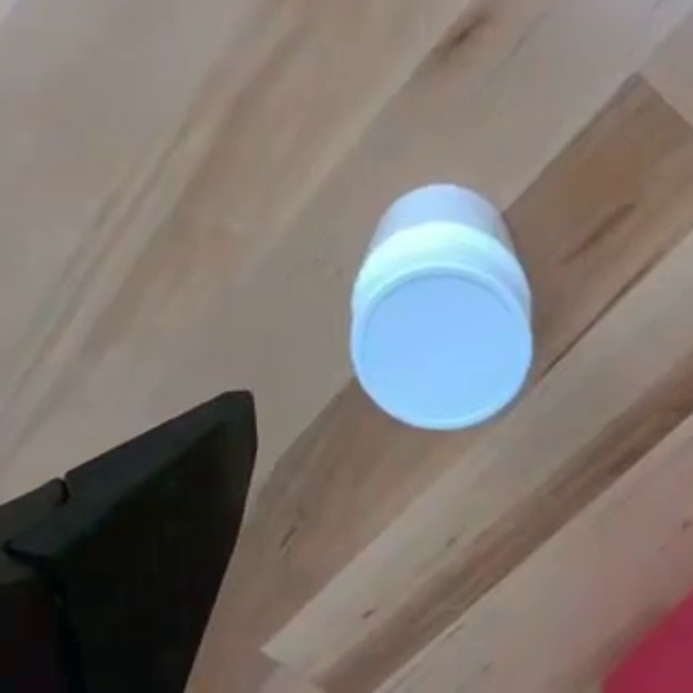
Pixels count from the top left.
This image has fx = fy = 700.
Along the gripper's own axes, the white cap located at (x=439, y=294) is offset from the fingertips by 0.9 cm left, 1.4 cm up and 2.8 cm forward.
